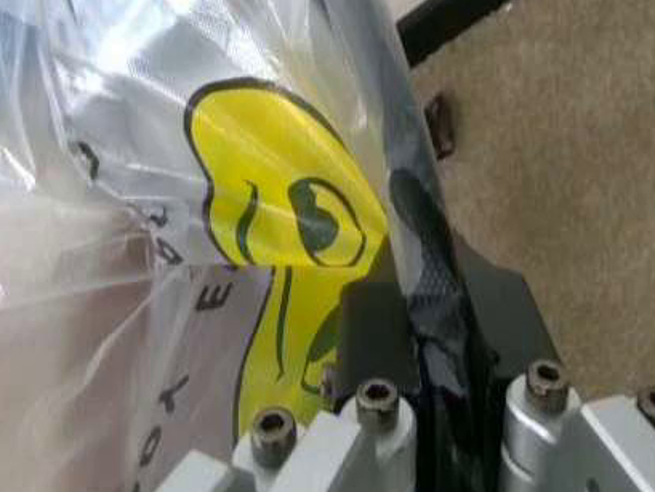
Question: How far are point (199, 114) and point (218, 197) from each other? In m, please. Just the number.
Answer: 0.018

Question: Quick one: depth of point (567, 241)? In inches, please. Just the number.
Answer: 16.4

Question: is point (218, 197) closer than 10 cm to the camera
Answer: No

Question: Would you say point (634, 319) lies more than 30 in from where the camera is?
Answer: No

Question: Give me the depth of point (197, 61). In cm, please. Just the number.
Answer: 12.8

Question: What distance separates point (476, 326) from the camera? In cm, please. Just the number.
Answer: 9.6

